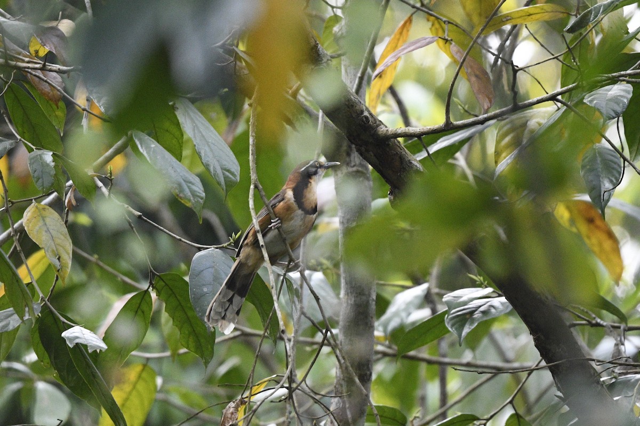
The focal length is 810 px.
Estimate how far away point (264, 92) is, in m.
0.462
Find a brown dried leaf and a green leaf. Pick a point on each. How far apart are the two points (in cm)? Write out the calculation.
Brown dried leaf: pixel (390, 68), depth ≈ 103.5 cm
Green leaf: pixel (208, 145), depth ≈ 84.8 cm
Offset in the image plane ≈ 23.7 cm
Depth offset = 103.5 − 84.8 = 18.7 cm
Straight-line distance = √(offset in the image plane² + depth offset²) = √(23.7² + 18.7²) = 30.2 cm
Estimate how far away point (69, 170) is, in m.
0.824
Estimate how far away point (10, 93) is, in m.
0.900
